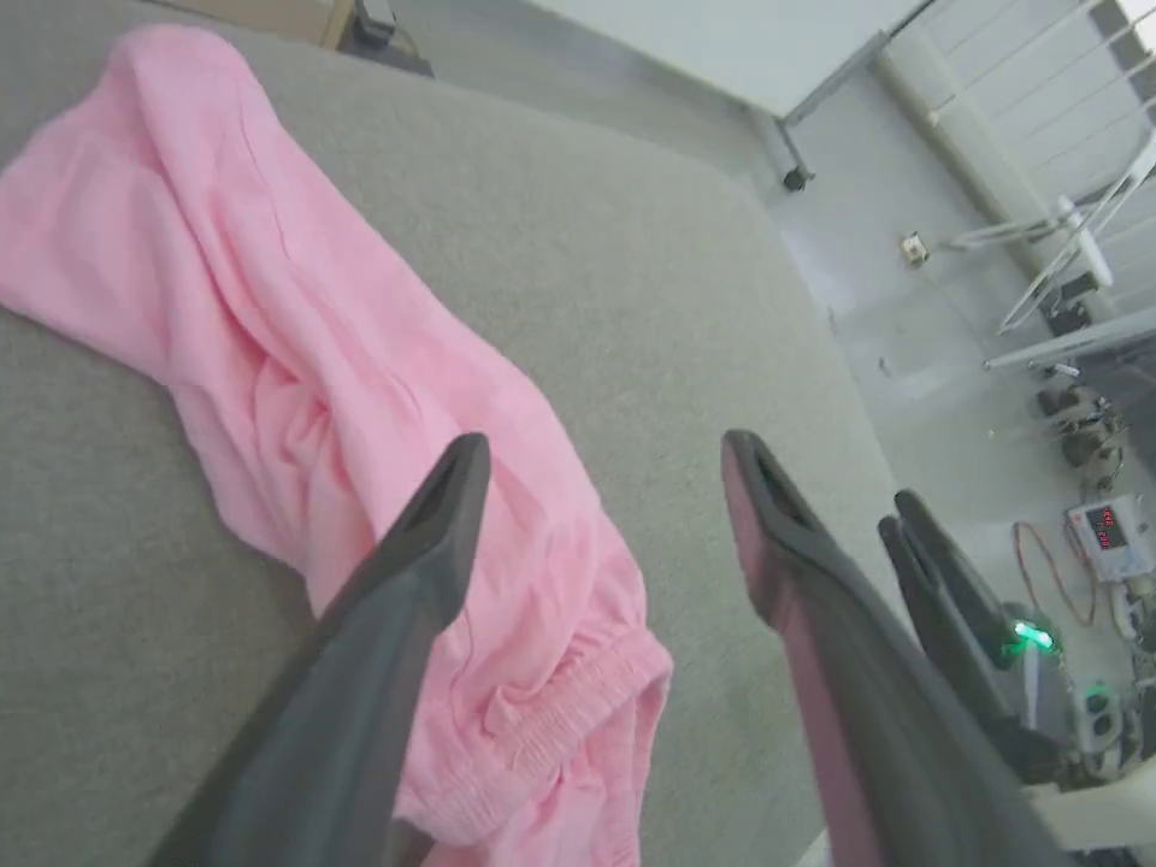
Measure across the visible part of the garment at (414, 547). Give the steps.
True span ≈ 30.5 cm
Edge pixels: (62, 116), (639, 821)
Span in the image = √((639 - 62)² + (821 - 116)²) = 911 px
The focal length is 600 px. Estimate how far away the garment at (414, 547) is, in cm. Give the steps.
Distance from the camera = focal length · true span / span in the image = 600 · 30.5 / 911 = 20.1 cm
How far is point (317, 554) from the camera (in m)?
0.173
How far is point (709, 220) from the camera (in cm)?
49.7
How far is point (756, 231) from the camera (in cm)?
55.6
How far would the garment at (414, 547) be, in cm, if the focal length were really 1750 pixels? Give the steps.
Distance from the camera = focal length · true span / span in the image = 1750 · 30.5 / 911 = 58.6 cm
